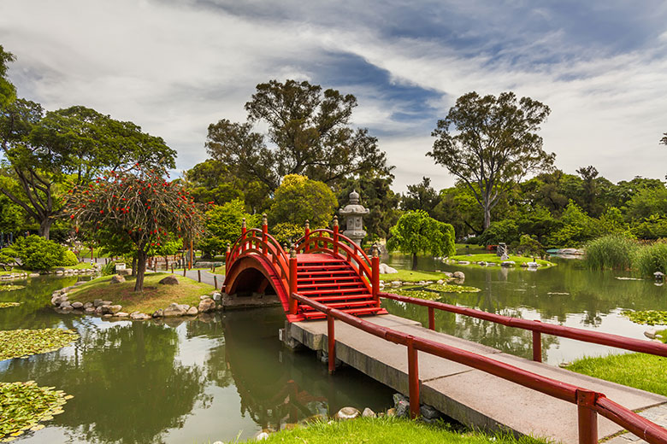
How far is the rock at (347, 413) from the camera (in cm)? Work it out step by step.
Edge pixels: (334, 415), (360, 411)
True size ≈ 34.1 cm
Apparent size = √((360 − 334)² + (415 − 411)²) = 26 px
Focal length ≈ 380 px
Distance from the camera = focal length × true size ÷ apparent size = 380 × 34.1 ÷ 26 = 498.4 cm
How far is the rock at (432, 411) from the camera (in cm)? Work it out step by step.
Edge pixels: (420, 414), (441, 414)
True size ≈ 23.8 cm
Apparent size = 441 − 420 = 21 px
Distance from the camera = focal length × true size ÷ apparent size = 380 × 23.8 ÷ 21 = 430.7 cm
